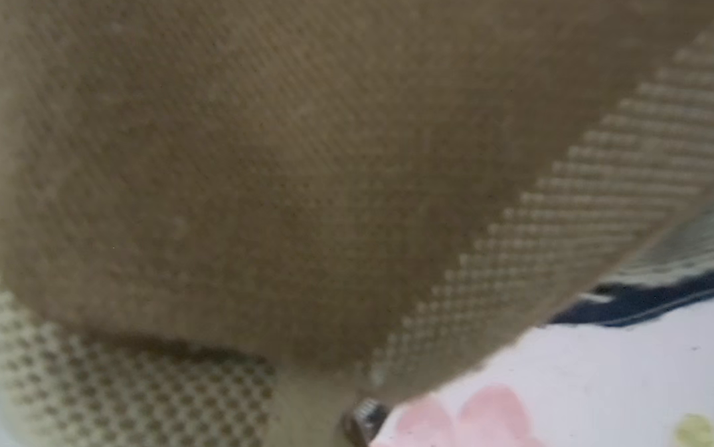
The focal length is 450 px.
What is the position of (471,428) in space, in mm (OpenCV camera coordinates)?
(54, 90, 204)

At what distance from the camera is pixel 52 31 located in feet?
0.200

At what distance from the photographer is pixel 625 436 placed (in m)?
0.182

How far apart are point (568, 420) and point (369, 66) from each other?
0.620ft

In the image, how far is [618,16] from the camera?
53 millimetres

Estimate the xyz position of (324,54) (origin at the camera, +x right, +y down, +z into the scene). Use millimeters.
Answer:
(-4, -21, 61)

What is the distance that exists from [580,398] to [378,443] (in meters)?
0.098

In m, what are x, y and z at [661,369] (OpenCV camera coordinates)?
(0.128, 0.057, 0.178)

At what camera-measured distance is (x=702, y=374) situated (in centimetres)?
17.3

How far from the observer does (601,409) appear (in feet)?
0.608

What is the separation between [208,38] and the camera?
63 mm

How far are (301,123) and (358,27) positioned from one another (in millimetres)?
14

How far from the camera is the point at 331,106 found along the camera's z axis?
60mm

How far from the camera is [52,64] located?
0.196 ft

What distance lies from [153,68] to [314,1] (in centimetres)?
2.3

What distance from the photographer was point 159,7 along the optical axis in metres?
0.063

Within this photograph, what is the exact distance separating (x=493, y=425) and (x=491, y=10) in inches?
7.43
